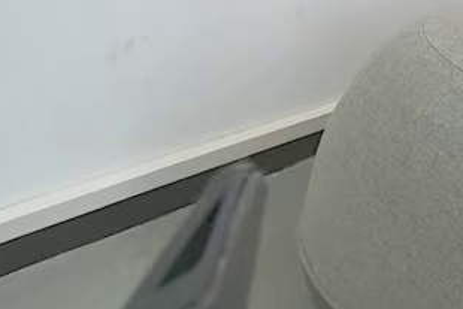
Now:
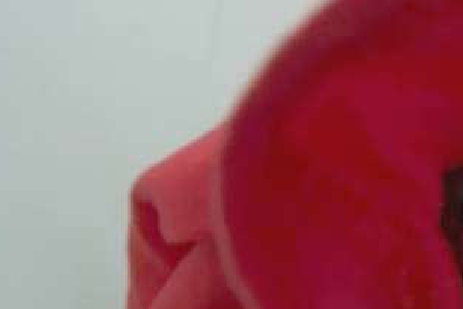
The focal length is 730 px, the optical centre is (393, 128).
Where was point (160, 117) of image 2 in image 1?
out of view
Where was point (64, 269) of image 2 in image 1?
out of view
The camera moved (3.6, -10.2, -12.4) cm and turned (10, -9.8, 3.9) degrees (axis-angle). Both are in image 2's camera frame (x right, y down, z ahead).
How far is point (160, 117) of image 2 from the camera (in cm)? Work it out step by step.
Match in image 1: out of view, so can't triangulate
Depth: about 62.0 cm
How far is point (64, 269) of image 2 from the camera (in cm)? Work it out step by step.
Match in image 1: out of view, so can't triangulate
Depth: about 61.6 cm
